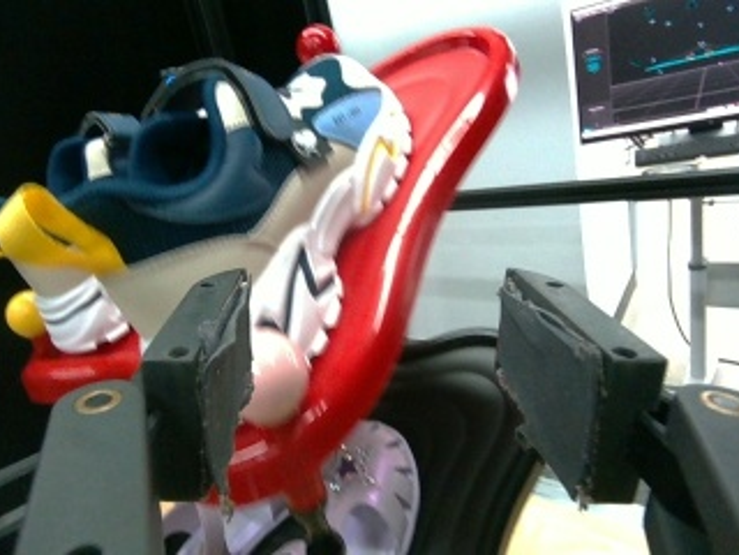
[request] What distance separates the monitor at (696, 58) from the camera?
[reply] The depth is 1328 mm.
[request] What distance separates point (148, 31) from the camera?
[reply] The depth is 1292 mm.
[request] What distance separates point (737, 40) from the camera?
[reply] The depth is 1284 mm.
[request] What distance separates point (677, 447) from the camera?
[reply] The depth is 64 mm.
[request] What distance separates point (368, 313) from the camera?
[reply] The depth is 202 mm.
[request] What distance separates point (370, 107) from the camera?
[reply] The depth is 261 mm.
